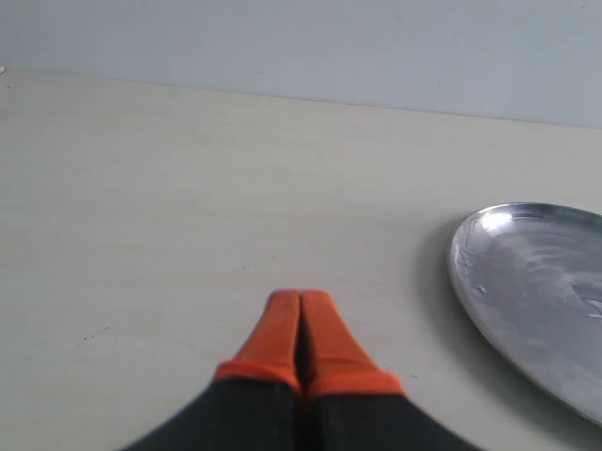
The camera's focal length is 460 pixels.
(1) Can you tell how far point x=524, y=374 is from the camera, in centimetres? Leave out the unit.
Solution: 29.9
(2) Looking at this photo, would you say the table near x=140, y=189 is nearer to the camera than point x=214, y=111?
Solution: yes
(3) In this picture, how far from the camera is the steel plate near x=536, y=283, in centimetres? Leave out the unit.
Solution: 39.0
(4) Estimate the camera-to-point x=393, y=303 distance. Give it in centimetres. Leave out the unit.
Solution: 35.6
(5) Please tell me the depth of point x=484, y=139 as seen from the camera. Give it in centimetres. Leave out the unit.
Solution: 61.9
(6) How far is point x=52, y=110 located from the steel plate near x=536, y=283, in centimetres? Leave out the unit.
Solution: 53.3
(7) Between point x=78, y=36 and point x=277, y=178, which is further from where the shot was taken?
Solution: point x=78, y=36
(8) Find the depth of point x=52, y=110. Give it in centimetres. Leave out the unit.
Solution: 53.7
